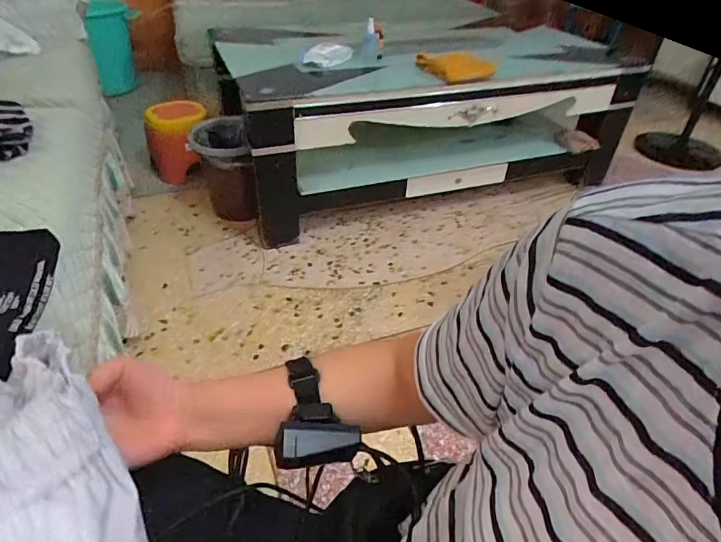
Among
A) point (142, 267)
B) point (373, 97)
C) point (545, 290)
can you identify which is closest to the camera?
point (545, 290)

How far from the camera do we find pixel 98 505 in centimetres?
26.3

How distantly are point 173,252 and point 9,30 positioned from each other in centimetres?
79.1

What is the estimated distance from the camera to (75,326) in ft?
2.465

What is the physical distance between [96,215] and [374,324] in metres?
0.724

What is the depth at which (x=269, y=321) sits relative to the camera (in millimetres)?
1256

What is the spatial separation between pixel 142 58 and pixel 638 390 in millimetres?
2342

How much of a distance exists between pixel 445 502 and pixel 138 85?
2.433 meters

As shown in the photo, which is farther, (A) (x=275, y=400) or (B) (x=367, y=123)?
(B) (x=367, y=123)

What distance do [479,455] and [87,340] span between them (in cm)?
72.2

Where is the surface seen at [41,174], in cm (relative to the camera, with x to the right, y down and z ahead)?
(-64.4, -19.4, 92.8)

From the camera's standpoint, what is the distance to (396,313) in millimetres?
1291

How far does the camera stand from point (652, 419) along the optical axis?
19.8 centimetres

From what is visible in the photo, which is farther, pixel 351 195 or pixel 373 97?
pixel 351 195

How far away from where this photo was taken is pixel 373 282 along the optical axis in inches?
54.47

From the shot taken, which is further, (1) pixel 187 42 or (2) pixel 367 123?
(1) pixel 187 42

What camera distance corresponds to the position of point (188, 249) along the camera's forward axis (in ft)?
4.775

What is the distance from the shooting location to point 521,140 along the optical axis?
158.2cm

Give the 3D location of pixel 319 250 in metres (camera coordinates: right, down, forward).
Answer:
(-0.132, -0.066, 1.476)

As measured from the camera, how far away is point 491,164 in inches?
61.95

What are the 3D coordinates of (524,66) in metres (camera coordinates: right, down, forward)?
(0.511, -0.636, 1.433)

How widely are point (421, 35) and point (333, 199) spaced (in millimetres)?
803

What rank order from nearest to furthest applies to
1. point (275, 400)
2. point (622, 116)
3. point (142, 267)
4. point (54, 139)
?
point (275, 400), point (54, 139), point (142, 267), point (622, 116)
